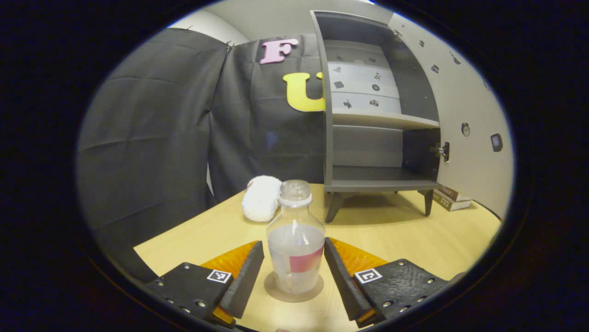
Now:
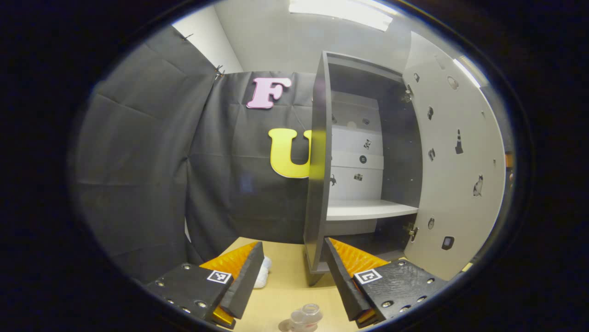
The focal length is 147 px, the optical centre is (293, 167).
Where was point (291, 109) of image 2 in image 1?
[302, 59]
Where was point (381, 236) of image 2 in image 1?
[410, 170]
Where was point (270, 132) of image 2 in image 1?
[284, 77]
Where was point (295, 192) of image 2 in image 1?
[314, 126]
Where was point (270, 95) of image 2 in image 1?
[280, 52]
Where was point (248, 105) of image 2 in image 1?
[261, 61]
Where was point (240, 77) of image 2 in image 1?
[250, 45]
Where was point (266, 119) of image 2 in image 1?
[280, 69]
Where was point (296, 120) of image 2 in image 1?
[307, 66]
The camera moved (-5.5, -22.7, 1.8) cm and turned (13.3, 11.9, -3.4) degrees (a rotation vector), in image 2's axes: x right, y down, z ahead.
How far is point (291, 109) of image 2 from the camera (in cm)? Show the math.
Match in image 1: (302, 59)
Lens distortion: too large to triangulate
Depth ≈ 92.8 cm
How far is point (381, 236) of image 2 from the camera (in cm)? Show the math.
Match in image 1: (410, 170)
Lens distortion: too large to triangulate
Depth ≈ 54.7 cm
